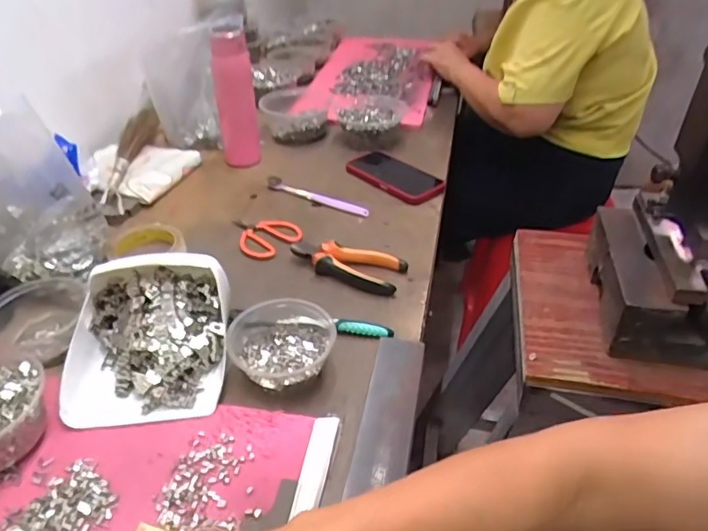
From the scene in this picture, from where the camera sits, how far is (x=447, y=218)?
4.149 feet

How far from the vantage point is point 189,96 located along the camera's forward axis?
3.205 feet

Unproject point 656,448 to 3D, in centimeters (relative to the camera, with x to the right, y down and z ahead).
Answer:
(19.2, 11.7, 34.7)

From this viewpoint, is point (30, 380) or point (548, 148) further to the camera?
point (548, 148)

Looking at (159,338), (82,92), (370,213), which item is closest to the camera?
(159,338)

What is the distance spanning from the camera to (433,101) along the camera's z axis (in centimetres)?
120.0

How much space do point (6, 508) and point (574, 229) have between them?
1.204 m

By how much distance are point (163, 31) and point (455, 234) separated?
785 millimetres

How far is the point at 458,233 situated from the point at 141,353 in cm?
91.5

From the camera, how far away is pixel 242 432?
1.640 feet

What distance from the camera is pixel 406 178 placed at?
93.9 centimetres

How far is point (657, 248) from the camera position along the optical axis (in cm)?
65.9

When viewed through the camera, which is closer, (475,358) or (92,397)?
(92,397)

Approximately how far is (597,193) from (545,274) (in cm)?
58.1

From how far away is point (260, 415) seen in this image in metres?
0.514

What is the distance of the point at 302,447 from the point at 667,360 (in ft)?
1.388

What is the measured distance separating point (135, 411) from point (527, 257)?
0.559 meters

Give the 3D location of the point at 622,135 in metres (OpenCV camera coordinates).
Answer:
(0.561, -0.272, 1.137)

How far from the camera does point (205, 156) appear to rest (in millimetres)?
966

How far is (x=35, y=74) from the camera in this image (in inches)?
32.03

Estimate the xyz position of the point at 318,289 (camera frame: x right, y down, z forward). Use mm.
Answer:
(-45, 31, 687)

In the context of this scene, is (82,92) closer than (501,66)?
Yes

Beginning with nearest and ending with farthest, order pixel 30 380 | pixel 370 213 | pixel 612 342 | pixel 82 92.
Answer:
pixel 30 380
pixel 612 342
pixel 370 213
pixel 82 92
